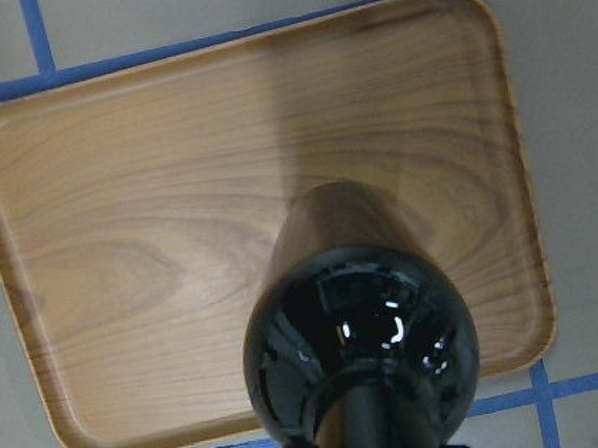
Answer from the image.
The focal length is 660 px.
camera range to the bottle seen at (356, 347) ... 181 mm
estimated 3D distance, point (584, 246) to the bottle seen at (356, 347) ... 251 mm
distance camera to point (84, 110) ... 384 mm
